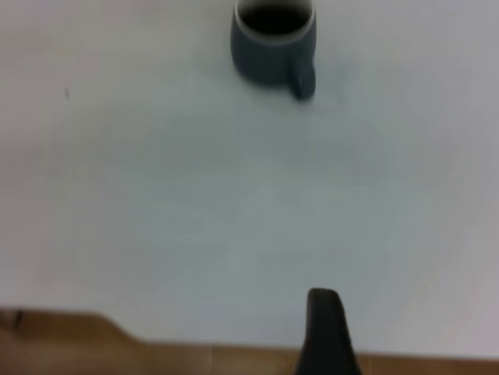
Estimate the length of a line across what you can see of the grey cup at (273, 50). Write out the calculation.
True size ≈ 8.9 cm
Endpoints: (231, 50), (314, 50)
Size in pixels = 314 - 231 = 83 px
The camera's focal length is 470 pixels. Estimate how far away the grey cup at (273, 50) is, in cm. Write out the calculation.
Distance = focal length · true size / size in pixels = 470 · 8.9 / 83 = 50.4 cm
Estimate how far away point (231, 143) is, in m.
0.52
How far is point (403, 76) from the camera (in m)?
0.56
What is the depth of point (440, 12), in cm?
59.4
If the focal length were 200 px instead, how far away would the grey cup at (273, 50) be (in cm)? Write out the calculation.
Distance = focal length · true size / size in pixels = 200 · 8.9 / 83 = 21.4 cm
